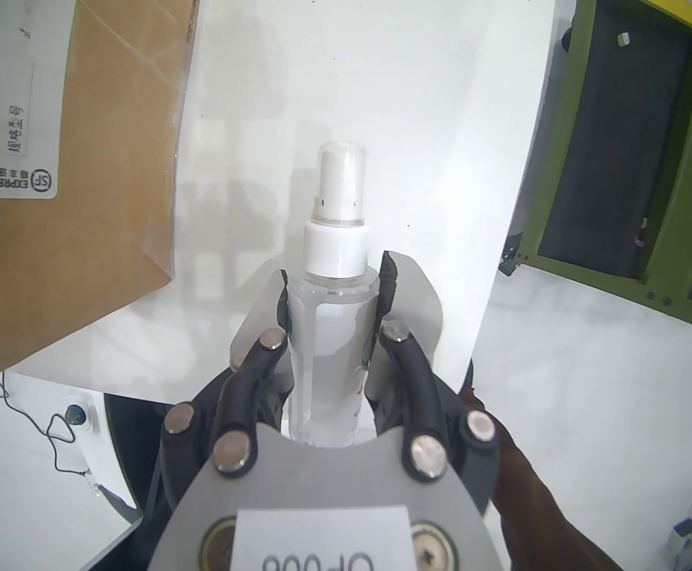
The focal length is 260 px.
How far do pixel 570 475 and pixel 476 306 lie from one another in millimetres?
1368

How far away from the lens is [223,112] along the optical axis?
185mm

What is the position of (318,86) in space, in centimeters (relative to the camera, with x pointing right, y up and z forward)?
(-1.4, 14.0, 18.5)

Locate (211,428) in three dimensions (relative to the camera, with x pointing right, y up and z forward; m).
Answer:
(-0.032, -0.039, 0.065)

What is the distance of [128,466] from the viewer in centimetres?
55.5

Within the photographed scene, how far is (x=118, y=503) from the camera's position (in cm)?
58.8

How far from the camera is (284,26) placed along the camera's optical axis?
0.571 feet

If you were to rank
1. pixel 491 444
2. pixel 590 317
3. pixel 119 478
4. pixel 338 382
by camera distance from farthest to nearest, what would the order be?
pixel 590 317 > pixel 119 478 > pixel 338 382 > pixel 491 444

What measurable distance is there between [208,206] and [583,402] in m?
1.330

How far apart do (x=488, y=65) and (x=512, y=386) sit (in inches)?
39.07

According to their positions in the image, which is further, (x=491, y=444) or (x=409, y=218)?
(x=409, y=218)

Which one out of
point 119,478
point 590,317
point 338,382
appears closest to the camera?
point 338,382

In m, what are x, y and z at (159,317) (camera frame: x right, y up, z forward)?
(-0.135, -0.031, 0.193)

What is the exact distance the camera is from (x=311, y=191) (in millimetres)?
202

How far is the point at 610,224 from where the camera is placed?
0.605 m

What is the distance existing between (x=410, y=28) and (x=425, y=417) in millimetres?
249

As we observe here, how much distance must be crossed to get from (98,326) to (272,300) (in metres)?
0.170

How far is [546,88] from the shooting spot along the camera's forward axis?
0.649 meters

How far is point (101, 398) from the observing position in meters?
0.499

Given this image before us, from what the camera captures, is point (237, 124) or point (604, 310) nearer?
point (237, 124)

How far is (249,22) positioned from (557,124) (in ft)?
2.341

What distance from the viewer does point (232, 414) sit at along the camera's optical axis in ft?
0.213

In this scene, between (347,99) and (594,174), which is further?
(594,174)
